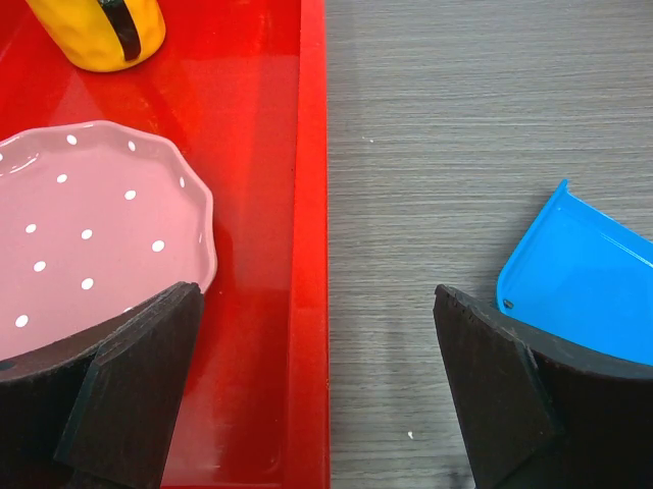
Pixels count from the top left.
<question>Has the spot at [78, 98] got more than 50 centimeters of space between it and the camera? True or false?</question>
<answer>false</answer>
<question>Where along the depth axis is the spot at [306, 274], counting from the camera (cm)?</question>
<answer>I'd say 14.2 centimeters.</answer>
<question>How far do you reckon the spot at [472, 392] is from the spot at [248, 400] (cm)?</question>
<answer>11.7 centimeters</answer>
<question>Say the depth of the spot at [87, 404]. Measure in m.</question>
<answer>Roughly 0.077 meters from the viewpoint.</answer>
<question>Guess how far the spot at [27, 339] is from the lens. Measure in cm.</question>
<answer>Maybe 20.0 centimeters.</answer>
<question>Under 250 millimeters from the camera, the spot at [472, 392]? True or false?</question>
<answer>true</answer>
